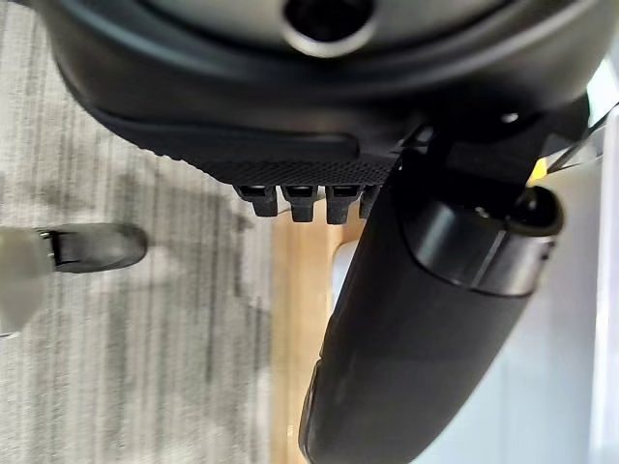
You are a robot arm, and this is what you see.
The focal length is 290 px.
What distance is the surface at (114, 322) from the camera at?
Maybe 432 millimeters.
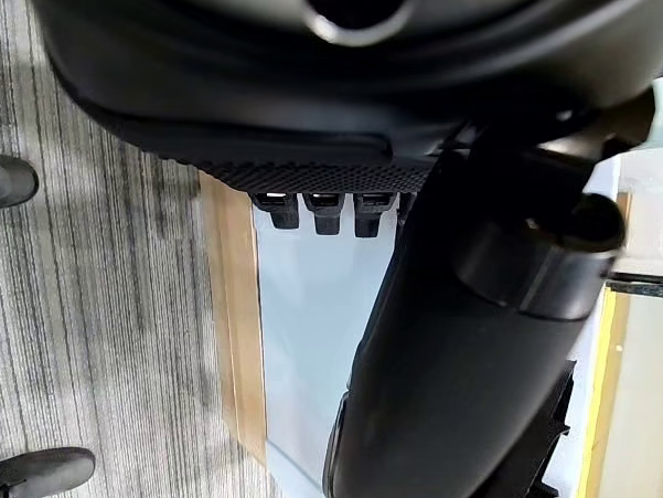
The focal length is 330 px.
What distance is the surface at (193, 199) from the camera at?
Maybe 584 millimeters.
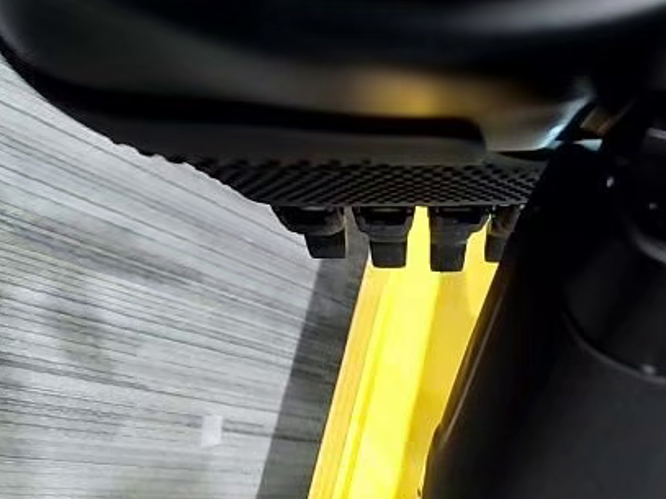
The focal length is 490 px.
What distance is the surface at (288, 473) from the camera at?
Maybe 709 millimeters.
